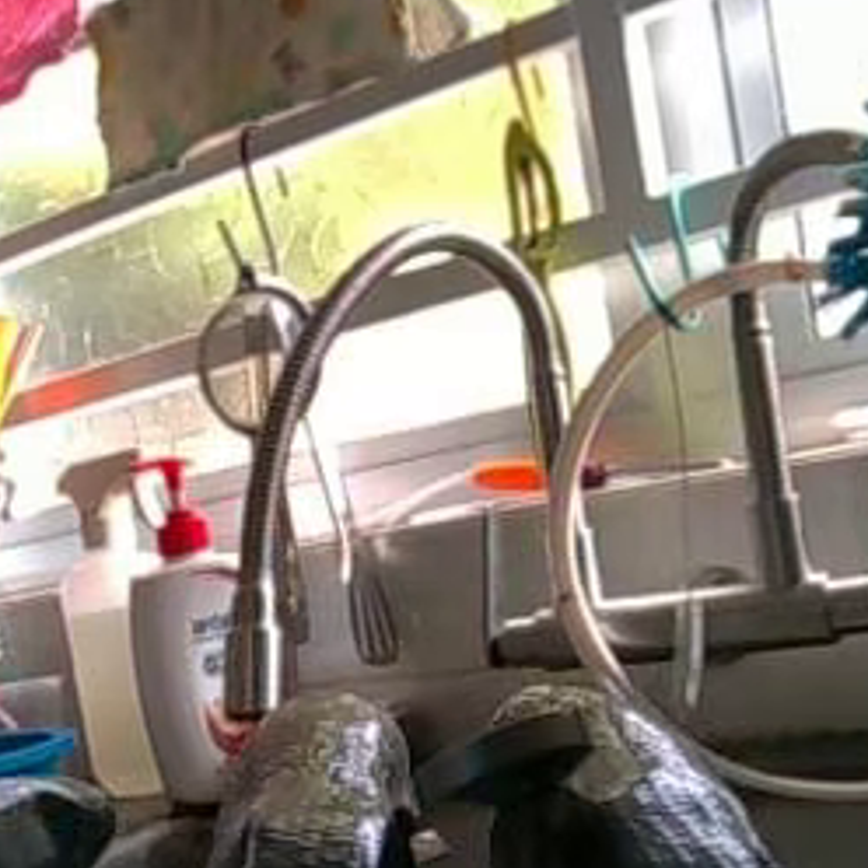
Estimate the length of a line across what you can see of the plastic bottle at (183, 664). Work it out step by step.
Physical size ≈ 19.5 cm
Edge pixels: (179, 459), (186, 802)
Size in pixels = √((186 - 179)² + (802 - 459)²) = 343 px
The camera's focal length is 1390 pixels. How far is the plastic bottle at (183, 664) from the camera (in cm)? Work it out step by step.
Depth = focal length · physical size / size in pixels = 1390 · 19.5 / 343 = 79.0 cm
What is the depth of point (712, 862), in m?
0.072
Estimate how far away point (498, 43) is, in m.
0.702
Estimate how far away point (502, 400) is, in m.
0.770
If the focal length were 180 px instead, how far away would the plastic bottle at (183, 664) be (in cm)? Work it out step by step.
Depth = focal length · physical size / size in pixels = 180 · 19.5 / 343 = 10.2 cm
